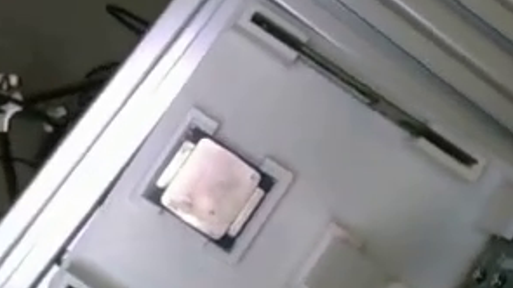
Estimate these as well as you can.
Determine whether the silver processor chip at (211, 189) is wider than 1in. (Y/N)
Y
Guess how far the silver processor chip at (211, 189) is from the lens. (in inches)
about 13.8in
